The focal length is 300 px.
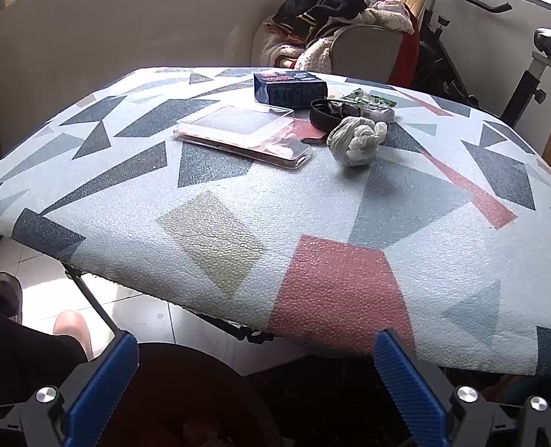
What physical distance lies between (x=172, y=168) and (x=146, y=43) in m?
1.153

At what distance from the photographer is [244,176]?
249mm

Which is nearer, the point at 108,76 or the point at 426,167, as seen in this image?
the point at 426,167

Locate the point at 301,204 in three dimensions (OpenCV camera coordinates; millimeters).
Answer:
(19, -14, 220)

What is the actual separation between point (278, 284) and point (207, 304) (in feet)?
0.140

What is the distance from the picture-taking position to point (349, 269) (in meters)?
0.173

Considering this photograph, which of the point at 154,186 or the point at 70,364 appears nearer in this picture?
the point at 154,186

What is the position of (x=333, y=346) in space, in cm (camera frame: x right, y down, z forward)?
(3.2, 6.5, 14.7)

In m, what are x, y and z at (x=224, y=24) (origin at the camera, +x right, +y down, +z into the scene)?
(-0.206, -0.897, 1.087)

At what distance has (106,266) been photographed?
0.180 metres

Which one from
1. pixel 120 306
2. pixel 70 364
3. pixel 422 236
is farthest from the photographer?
pixel 120 306

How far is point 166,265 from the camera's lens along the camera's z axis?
0.177 m

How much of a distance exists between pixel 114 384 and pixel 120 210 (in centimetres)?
16.6

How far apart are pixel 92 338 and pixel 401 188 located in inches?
30.14

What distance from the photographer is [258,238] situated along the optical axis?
192mm

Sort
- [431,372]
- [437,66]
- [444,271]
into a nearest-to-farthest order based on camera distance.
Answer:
[431,372] < [444,271] < [437,66]

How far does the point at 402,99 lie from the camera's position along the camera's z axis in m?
0.472

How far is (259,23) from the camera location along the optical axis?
1126 mm

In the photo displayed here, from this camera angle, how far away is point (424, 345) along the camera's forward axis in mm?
139

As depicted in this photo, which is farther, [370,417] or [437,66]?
[437,66]

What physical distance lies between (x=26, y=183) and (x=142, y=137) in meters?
0.162

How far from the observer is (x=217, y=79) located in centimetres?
53.2

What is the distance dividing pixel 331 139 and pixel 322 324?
16.0 centimetres
